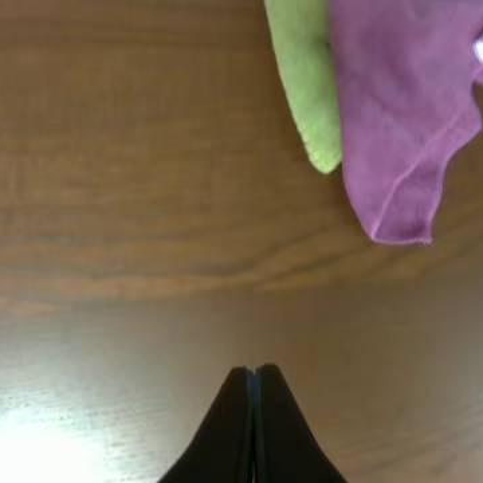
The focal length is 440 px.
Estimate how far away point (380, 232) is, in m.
0.356
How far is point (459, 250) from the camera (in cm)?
38.1
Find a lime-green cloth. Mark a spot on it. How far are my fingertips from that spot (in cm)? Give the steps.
Where the fingertips would meet: at (248, 399), depth ≈ 9.5 cm
Lime-green cloth: at (306, 83), depth ≈ 31.0 cm
Forward = object depth - fingertip depth = 31.0 - 9.5 = 21.5 cm
Right of the fingertips ≈ 4.1 cm
Down from the fingertips ≈ -14.6 cm
Straight-line distance = √(forward² + right² + down²) = √(21.5² + 4.1² + (-14.6)²) = 26.3 cm
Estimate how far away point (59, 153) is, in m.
0.321
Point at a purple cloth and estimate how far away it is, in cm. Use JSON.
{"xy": [415, 108], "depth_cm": 30.9}
